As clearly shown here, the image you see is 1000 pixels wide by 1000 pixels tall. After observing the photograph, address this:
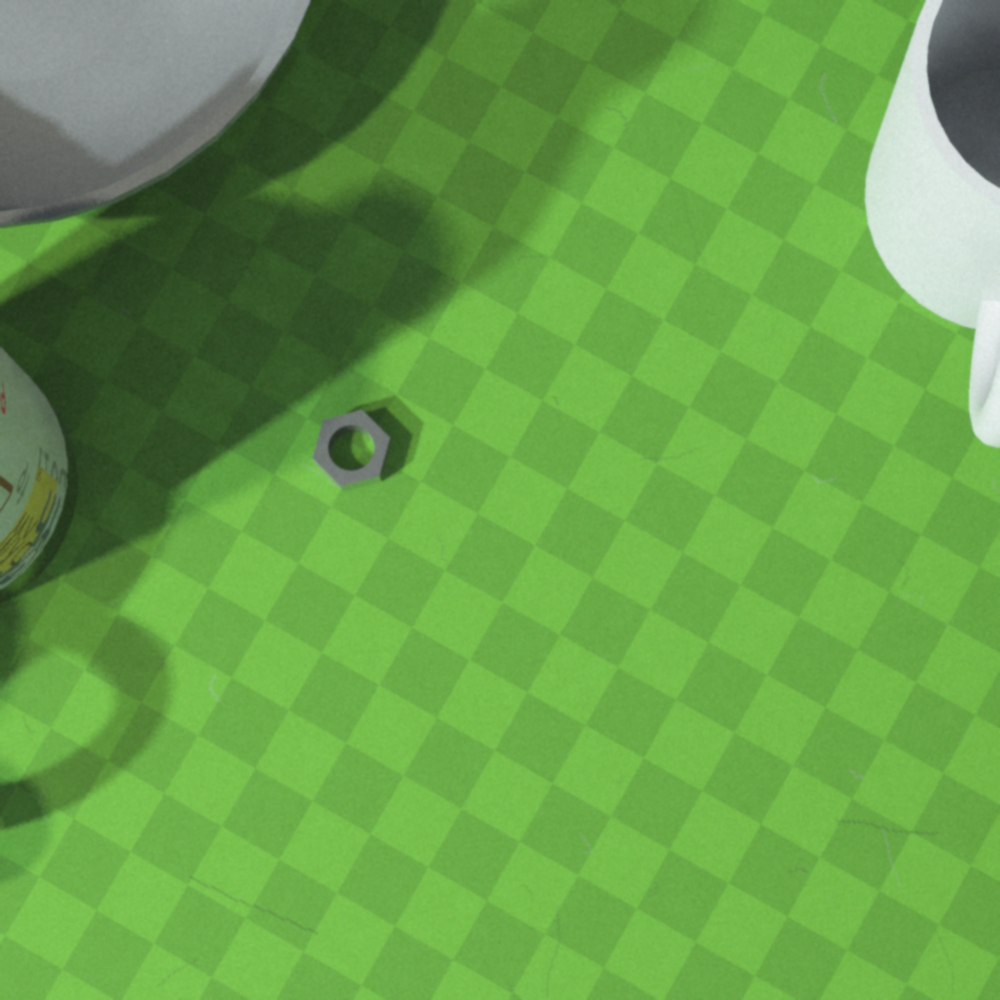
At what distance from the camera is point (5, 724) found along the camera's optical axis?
0.69 meters

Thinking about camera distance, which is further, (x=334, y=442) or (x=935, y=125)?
(x=334, y=442)

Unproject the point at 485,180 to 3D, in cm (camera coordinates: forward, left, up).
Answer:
(70.8, 0.3, 7.5)

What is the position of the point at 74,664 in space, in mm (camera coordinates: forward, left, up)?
(693, 98, -38)

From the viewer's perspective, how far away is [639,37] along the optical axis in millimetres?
712

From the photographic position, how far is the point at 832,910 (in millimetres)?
679

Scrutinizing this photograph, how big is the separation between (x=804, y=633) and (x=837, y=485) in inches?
1.39

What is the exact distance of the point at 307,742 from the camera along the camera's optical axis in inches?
27.10

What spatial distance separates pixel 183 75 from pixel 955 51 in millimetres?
179

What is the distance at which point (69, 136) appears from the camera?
0.70 metres

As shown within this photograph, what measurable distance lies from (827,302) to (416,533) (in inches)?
4.34

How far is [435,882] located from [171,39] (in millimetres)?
208

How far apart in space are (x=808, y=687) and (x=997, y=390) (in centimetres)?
9.9

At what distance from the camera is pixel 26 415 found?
0.64 meters

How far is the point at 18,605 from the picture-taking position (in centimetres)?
69.5

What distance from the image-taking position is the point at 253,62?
684mm

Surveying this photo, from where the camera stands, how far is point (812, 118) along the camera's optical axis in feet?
2.32

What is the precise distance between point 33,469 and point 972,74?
239mm

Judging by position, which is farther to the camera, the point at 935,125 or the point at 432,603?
the point at 432,603

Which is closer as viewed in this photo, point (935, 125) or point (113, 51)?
point (935, 125)

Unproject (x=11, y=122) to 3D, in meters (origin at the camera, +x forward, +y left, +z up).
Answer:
(0.708, 0.115, 0.089)
